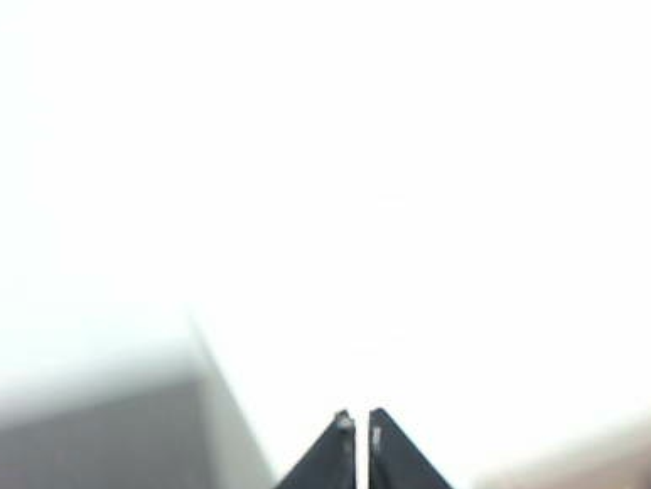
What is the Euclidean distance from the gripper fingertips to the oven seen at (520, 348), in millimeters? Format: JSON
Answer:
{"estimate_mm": 287}
